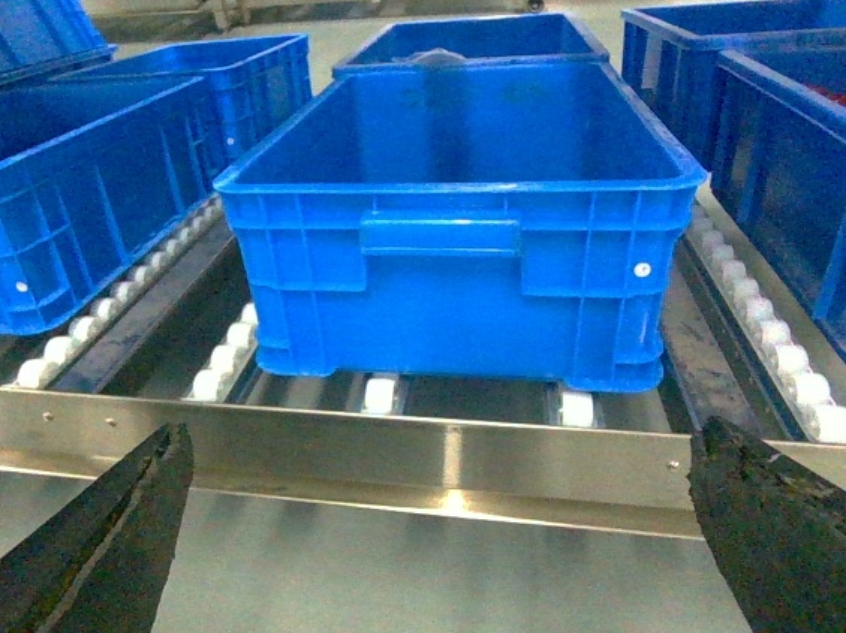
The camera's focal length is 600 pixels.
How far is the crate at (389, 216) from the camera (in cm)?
39.3
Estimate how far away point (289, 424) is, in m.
0.430
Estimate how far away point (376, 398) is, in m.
0.462
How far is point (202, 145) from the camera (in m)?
0.856
